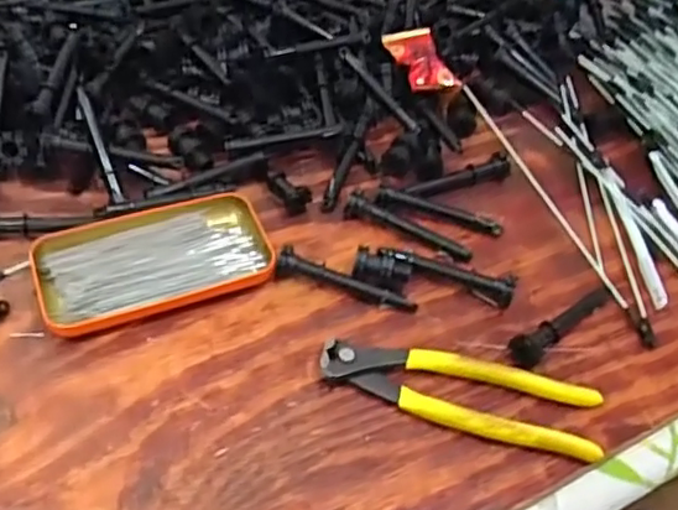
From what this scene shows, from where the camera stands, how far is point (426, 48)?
2.052 feet

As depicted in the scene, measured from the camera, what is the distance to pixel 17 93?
0.53 m

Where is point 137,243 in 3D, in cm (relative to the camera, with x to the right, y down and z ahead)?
(-13.5, -0.8, 48.5)

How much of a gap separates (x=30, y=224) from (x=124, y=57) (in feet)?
0.58

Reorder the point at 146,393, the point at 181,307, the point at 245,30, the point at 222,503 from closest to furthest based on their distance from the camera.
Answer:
1. the point at 222,503
2. the point at 146,393
3. the point at 181,307
4. the point at 245,30

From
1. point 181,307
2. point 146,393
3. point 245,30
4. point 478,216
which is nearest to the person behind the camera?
point 146,393

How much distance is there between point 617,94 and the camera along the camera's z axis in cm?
63.4

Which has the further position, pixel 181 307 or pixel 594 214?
pixel 594 214

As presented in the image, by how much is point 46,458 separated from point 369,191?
278 mm

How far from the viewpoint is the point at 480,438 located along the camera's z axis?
1.374 ft

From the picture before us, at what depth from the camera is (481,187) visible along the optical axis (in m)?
0.57

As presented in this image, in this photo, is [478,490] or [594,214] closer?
[478,490]

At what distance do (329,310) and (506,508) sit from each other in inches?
6.37

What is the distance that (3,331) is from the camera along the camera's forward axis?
0.44 meters

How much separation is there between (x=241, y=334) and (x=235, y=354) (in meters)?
0.01

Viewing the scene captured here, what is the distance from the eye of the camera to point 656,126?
0.60 meters

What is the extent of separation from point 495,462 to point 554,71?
405 millimetres

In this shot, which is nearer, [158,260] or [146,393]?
[146,393]

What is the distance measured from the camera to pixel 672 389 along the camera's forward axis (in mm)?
458

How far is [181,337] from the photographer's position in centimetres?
44.7

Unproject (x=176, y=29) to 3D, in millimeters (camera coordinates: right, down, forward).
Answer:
(-140, -195, 621)

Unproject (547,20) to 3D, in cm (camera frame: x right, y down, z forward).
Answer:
(20.7, -23.3, 71.6)

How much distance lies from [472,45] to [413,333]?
317mm
